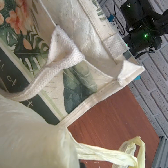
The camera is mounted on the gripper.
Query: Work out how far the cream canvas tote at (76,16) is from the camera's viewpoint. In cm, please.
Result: 28.1 centimeters
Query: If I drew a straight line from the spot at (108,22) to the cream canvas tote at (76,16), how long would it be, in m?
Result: 0.063 meters
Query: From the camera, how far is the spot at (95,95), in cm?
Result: 17.8 centimeters
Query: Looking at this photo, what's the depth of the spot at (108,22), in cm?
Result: 28.3 centimeters
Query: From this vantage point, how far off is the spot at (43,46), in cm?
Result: 18.5 centimeters
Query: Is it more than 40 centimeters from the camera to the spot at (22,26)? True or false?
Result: false
